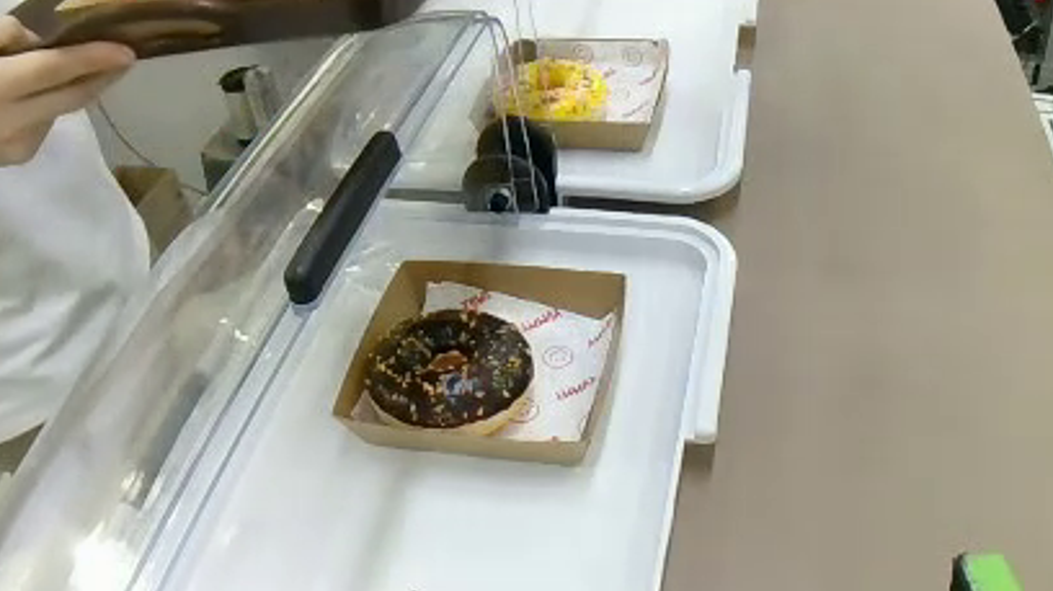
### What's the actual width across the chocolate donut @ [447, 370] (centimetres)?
About 9.3 centimetres across.

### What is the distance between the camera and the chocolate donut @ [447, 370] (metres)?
It's 0.510 metres away.

